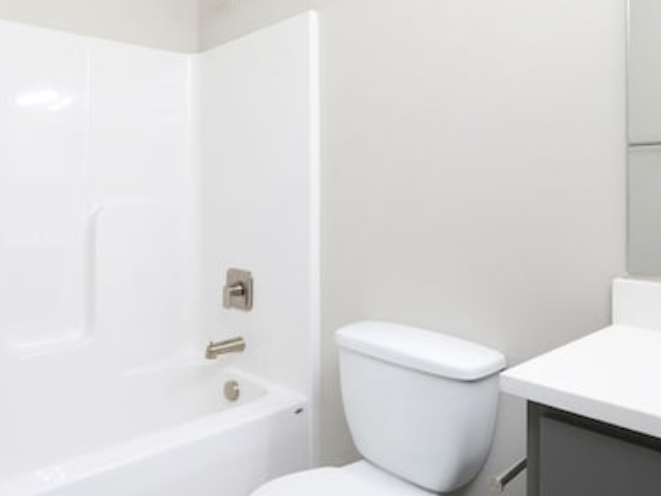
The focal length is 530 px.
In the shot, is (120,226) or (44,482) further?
(120,226)

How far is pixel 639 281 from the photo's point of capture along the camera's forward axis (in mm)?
1334

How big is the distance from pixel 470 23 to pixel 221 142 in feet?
3.77

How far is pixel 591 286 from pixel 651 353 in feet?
0.91

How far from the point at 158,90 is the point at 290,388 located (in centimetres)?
139

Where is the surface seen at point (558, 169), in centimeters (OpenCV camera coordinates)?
(56, -20, 144)

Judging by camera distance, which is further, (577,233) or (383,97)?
(383,97)

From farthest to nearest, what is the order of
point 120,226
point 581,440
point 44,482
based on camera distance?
point 120,226 → point 44,482 → point 581,440

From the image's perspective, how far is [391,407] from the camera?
1.54 m

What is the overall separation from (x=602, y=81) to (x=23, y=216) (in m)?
1.88

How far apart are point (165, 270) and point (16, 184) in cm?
74

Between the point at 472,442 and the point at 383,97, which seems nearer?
the point at 472,442

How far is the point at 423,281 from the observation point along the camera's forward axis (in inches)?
67.5

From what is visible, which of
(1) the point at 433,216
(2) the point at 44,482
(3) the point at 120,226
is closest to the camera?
(2) the point at 44,482

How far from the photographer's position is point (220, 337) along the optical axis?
2359 mm

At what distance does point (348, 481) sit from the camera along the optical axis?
4.95ft

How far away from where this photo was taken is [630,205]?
4.39 ft

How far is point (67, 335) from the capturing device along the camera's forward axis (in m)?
2.02

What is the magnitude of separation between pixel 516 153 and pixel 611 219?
0.28 meters

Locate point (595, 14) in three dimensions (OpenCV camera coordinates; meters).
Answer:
(0.62, -0.56, 1.36)

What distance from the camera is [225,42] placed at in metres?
2.29

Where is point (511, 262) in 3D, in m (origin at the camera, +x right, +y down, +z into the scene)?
(0.47, 0.03, 1.53)

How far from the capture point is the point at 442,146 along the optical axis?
5.40 feet
